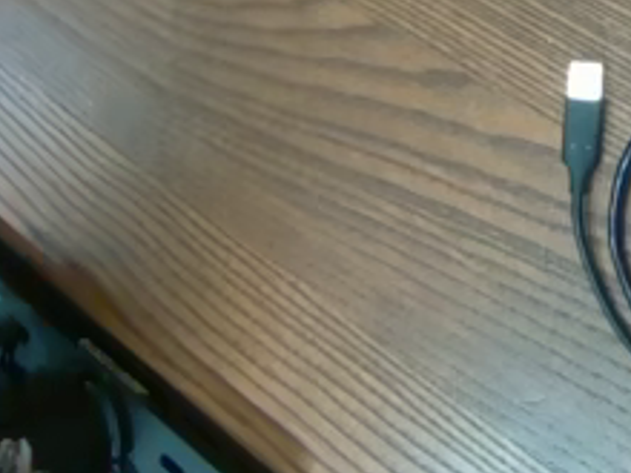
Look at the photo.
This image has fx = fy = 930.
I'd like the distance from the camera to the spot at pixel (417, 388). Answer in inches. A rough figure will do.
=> 16
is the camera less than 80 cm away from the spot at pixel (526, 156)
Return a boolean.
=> true
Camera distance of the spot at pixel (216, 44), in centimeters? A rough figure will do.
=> 44
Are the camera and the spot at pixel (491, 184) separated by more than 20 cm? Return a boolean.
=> true
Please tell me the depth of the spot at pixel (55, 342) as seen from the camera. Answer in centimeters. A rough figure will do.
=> 48
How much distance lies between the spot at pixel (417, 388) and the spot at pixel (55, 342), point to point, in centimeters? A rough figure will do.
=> 18
